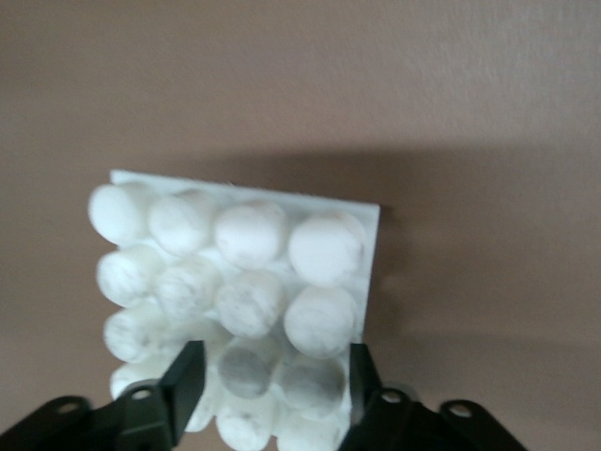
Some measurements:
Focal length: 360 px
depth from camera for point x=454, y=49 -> Around 0.126 m.
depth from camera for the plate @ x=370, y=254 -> Around 0.141 m.
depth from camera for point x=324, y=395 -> Around 0.141 m.
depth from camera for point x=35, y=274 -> Around 0.225 m.
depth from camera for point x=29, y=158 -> Around 0.201 m.
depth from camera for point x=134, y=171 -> Around 0.181 m.
